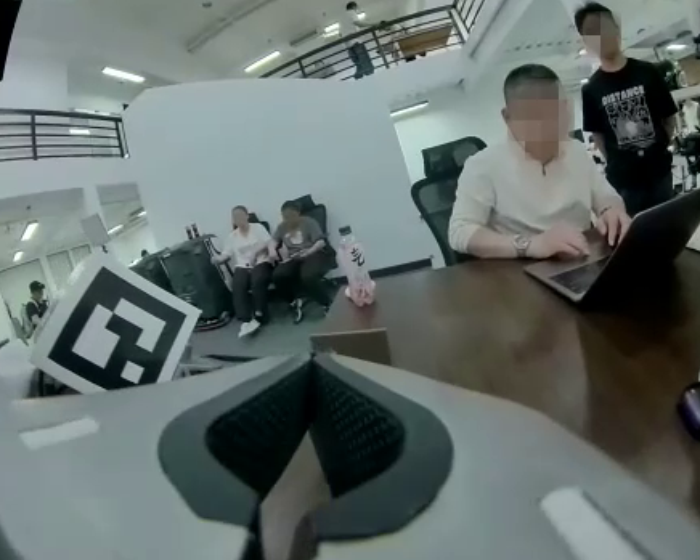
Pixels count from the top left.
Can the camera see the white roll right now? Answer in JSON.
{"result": false}
Which sits further from the lens, pixel 540,297 or pixel 418,159? Answer in JSON.
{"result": "pixel 418,159"}
Checking: how far is pixel 432,42 from pixel 443,81? [millimeters] Answer in JSON.
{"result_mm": 727}
Locate a pink bottle with one point. Answer in JSON.
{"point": [358, 273]}
What depth would a depth sensor at the camera report for the dark wooden table at 501,334? [millimeters] Answer in JSON.
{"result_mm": 395}
What's the depth to the marker cube? [millimeters] Answer in JSON.
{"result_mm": 88}
